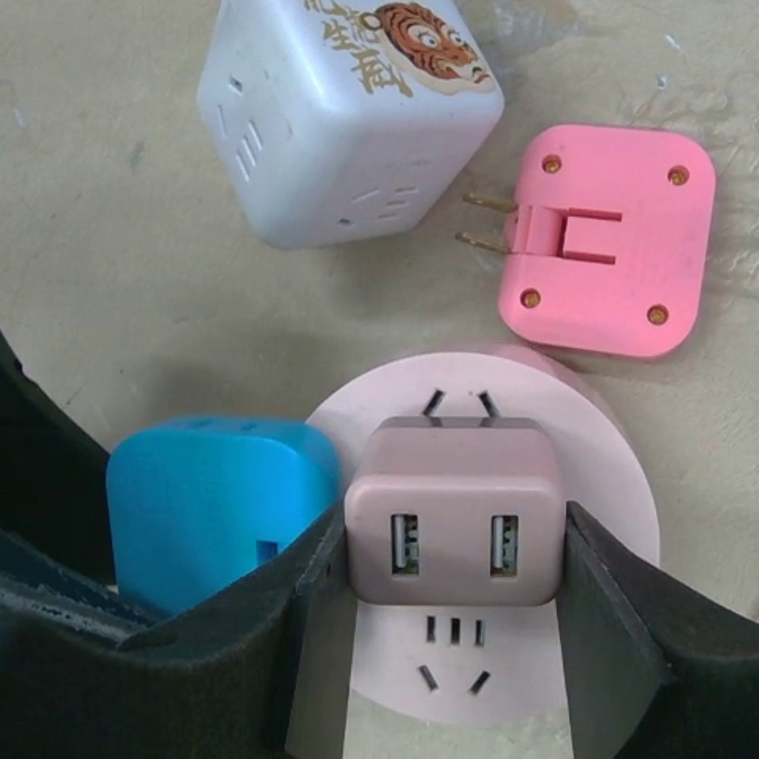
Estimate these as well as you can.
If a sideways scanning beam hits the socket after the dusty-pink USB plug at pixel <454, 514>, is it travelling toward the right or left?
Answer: Right
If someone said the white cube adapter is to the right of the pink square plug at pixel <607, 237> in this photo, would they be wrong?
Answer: Yes
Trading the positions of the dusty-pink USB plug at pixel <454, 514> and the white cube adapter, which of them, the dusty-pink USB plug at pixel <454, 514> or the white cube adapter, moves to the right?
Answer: The white cube adapter
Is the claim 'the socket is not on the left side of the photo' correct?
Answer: Yes
